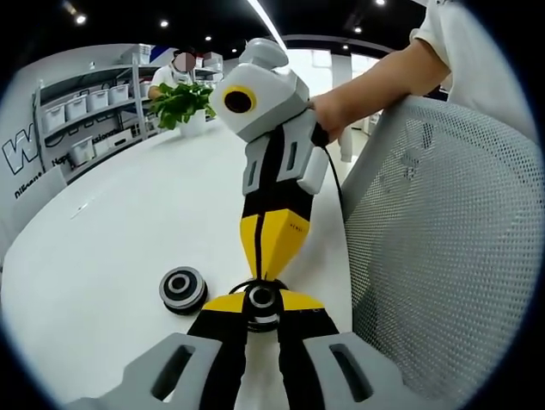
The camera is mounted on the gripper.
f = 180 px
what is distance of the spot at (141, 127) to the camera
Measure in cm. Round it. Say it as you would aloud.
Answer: One hundred eighty-four centimetres
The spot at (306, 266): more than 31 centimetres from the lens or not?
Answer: No
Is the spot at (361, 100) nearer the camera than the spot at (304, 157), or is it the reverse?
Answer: The spot at (304, 157)
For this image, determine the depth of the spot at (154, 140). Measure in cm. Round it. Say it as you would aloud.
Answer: Ninety centimetres
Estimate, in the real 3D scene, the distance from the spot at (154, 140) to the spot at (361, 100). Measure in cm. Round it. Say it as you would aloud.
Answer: One hundred thirteen centimetres
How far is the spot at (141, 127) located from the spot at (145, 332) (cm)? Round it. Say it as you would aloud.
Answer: Two hundred sixty-seven centimetres
